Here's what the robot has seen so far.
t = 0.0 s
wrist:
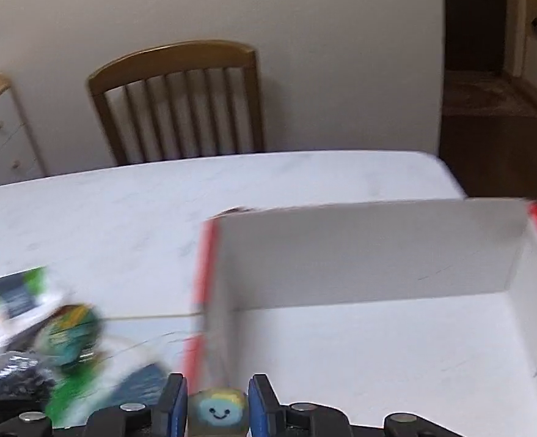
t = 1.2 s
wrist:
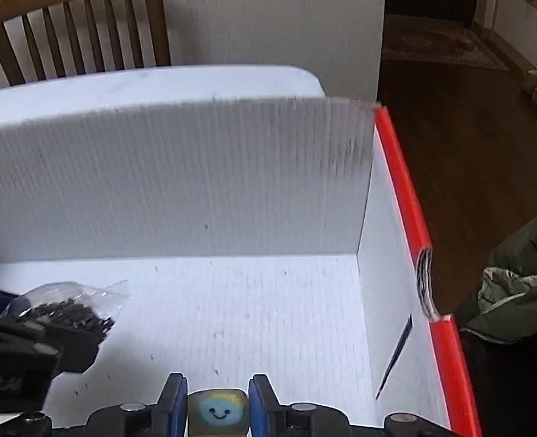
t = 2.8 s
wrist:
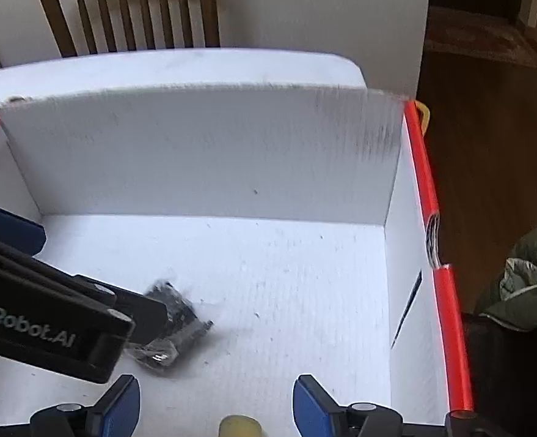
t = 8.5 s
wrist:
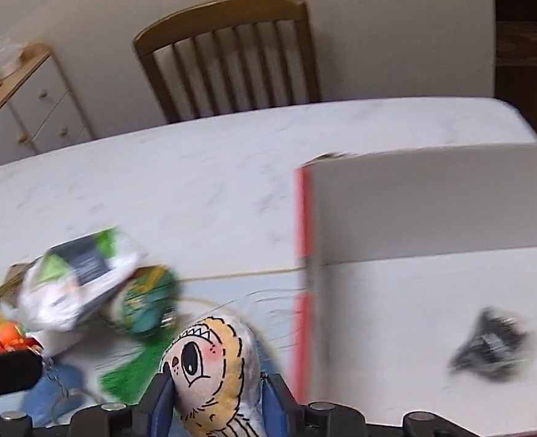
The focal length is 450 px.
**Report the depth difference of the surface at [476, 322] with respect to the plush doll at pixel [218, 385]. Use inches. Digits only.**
8.0

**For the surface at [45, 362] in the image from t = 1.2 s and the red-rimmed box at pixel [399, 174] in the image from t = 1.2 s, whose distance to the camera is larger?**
red-rimmed box at pixel [399, 174] in the image from t = 1.2 s

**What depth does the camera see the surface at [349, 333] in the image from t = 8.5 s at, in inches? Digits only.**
13.7

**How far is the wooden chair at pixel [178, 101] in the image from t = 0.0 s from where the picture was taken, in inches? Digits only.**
48.1

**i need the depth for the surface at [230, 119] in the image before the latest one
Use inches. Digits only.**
10.9

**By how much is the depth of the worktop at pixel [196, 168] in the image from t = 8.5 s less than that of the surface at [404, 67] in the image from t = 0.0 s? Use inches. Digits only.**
27.4

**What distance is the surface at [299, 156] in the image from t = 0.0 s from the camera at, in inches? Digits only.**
25.3

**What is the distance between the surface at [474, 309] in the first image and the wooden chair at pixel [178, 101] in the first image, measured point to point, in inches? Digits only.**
40.2

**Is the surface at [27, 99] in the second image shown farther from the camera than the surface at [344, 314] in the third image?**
yes

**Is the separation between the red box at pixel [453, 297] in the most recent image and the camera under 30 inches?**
yes

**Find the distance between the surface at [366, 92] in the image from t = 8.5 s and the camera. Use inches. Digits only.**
52.2

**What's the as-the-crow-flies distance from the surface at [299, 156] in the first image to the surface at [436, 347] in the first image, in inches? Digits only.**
13.9

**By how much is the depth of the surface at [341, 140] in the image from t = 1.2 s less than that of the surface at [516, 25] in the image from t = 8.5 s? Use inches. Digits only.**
90.4

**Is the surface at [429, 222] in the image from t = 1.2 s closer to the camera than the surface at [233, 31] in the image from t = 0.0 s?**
no

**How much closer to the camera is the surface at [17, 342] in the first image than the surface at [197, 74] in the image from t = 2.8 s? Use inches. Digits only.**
5.8

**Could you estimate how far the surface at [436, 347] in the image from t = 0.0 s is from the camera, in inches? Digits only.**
14.5

